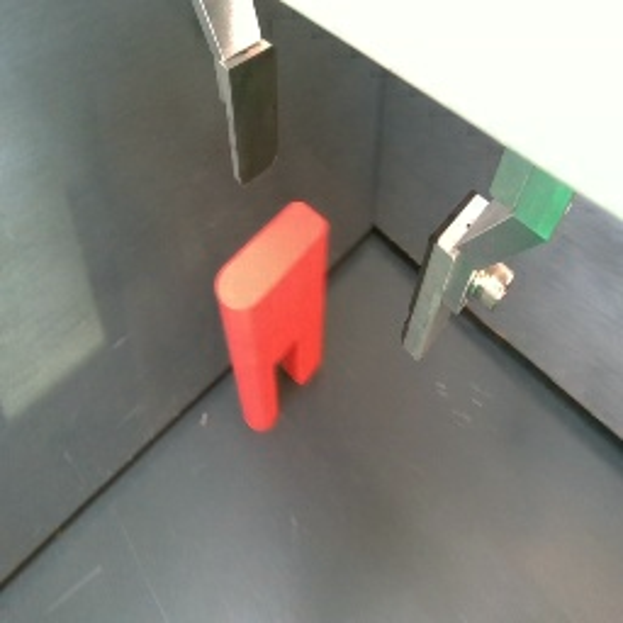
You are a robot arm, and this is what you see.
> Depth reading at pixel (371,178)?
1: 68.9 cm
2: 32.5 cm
2
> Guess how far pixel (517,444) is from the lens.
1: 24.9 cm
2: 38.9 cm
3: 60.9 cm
1
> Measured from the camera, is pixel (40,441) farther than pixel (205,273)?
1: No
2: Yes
1
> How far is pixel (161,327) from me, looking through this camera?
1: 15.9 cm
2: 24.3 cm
2
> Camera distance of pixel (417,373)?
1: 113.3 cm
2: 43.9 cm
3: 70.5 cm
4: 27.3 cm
4
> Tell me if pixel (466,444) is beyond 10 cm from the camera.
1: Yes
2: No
1
